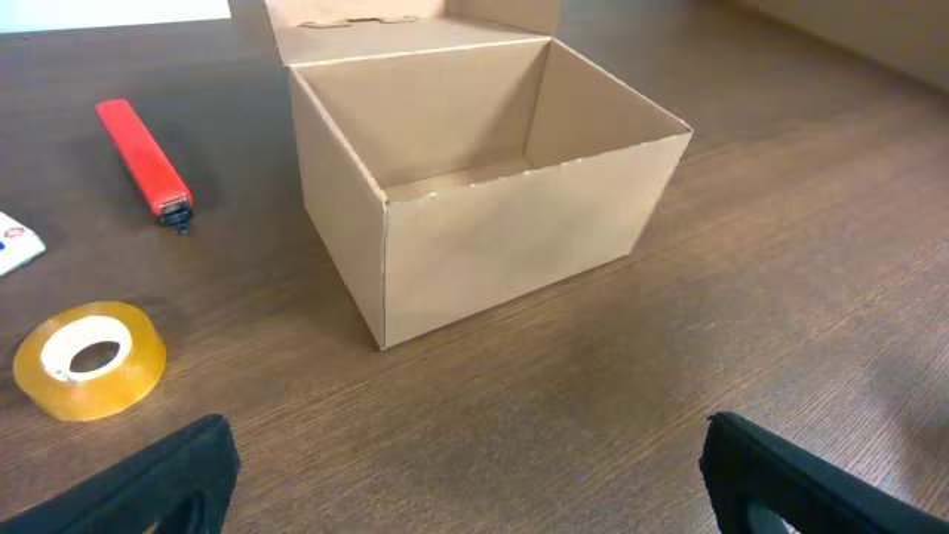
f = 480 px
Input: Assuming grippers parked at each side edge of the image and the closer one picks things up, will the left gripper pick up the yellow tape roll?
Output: Yes.
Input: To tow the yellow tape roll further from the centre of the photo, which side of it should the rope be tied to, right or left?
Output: Left.
